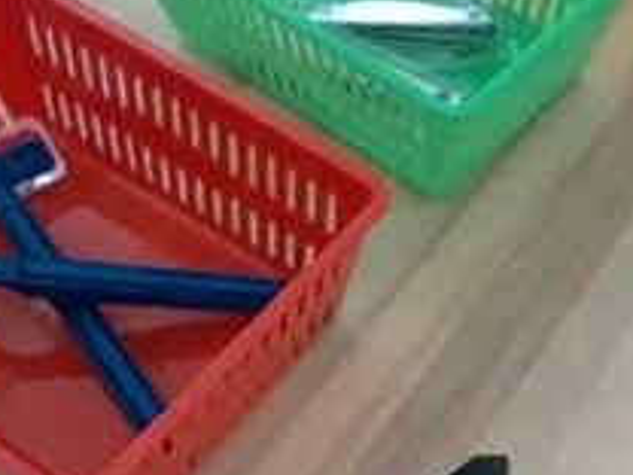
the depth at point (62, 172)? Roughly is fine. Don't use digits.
Thirty-three centimetres.
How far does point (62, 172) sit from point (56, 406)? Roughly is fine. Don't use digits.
Eight centimetres.
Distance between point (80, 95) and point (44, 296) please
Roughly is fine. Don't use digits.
Seven centimetres.
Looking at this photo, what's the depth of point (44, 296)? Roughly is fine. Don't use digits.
Thirty centimetres.
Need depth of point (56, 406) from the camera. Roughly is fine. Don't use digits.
Twenty-nine centimetres.
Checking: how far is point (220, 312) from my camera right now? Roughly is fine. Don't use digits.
Thirty centimetres.
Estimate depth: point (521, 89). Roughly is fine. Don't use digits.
Thirty-one centimetres.
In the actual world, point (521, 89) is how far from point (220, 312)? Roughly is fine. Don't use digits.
Eleven centimetres.
